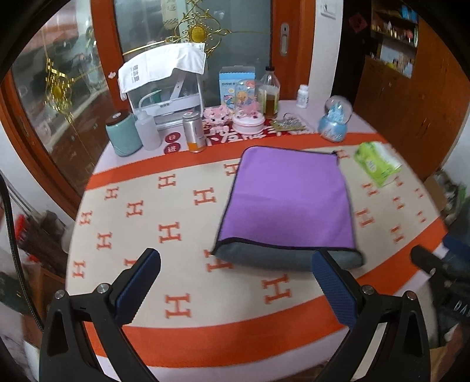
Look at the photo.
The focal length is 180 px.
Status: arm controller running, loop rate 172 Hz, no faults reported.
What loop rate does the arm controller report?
The arm controller reports a loop rate of 172 Hz.
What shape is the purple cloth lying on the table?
It is roughly rectangular.
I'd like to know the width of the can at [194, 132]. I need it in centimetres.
5.1 cm.
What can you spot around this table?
There is a purple cloth, a patterned tablecloth, a bottle, a can, a kettle-like container, some tinsel and black gripper fingers.
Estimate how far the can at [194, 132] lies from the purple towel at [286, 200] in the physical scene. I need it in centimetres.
29.4 cm.
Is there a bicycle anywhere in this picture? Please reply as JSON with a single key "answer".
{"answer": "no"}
